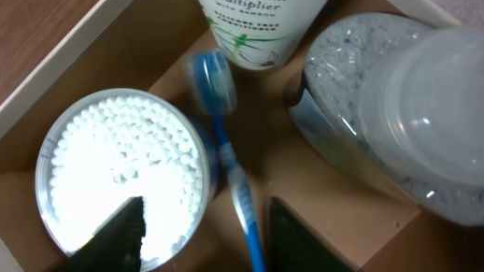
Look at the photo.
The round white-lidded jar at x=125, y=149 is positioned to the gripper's left.
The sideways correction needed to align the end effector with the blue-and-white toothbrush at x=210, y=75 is 0.002 meters to the right.
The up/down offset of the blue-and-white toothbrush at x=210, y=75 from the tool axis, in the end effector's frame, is 0.027 meters up.
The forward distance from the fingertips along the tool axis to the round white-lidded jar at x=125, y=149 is 0.042 meters.
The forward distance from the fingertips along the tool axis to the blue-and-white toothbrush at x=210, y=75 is 0.049 meters.
